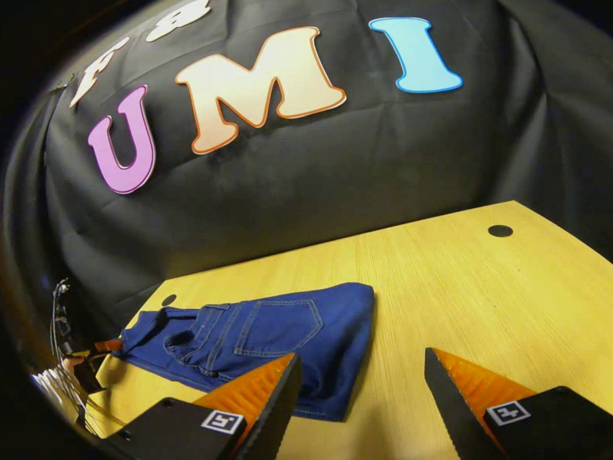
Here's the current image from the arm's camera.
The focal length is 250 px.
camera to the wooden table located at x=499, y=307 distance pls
245 millimeters
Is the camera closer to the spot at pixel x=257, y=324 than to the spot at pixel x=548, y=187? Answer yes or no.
yes
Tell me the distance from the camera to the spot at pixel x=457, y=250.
402 millimeters
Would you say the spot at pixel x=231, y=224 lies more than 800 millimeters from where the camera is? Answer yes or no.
no
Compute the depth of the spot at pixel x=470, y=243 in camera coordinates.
408 millimeters
